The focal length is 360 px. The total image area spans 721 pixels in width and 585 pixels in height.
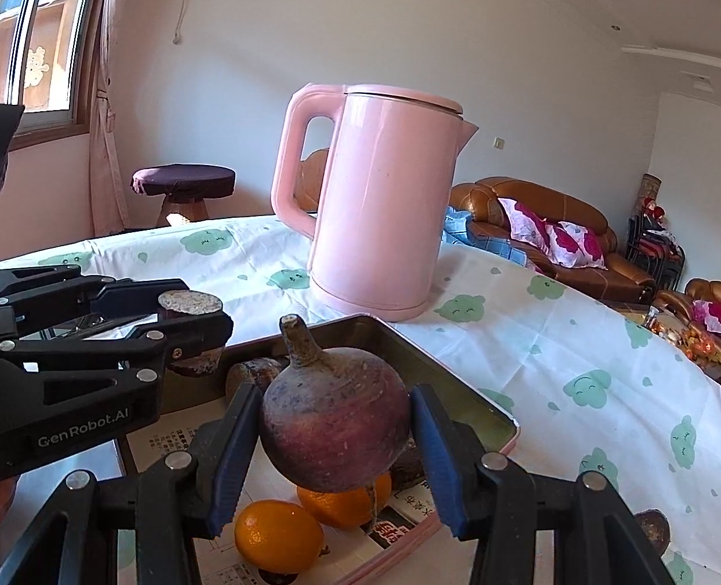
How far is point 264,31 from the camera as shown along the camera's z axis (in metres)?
1.783

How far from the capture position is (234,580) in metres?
0.115

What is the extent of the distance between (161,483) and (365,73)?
2.558 metres

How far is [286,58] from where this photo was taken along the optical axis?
1.915m

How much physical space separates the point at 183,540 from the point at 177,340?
0.320 ft

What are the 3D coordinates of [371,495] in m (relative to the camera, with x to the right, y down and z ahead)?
(0.006, 0.093, 0.144)

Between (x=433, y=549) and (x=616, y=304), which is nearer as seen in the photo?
(x=433, y=549)

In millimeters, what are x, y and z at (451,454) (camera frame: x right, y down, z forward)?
(23, 39, 78)

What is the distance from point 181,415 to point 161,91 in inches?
93.76

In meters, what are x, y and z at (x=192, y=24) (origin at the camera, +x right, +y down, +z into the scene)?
(-1.028, -1.736, 1.606)

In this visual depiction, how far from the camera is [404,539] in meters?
0.118

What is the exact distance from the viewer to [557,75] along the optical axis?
2.407m

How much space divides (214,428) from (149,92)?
248.8cm

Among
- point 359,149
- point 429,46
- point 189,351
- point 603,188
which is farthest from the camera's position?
point 603,188

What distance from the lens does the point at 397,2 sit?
1892mm

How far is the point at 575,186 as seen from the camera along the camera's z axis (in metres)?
2.942

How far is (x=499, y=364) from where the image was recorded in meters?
0.320

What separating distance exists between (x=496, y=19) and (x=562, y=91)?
2.980ft

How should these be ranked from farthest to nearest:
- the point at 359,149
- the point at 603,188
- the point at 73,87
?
the point at 603,188
the point at 73,87
the point at 359,149

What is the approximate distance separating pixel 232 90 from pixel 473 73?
5.807ft

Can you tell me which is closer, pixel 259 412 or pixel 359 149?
pixel 259 412

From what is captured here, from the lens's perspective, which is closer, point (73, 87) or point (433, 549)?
point (433, 549)

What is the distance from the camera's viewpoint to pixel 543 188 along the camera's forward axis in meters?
2.656
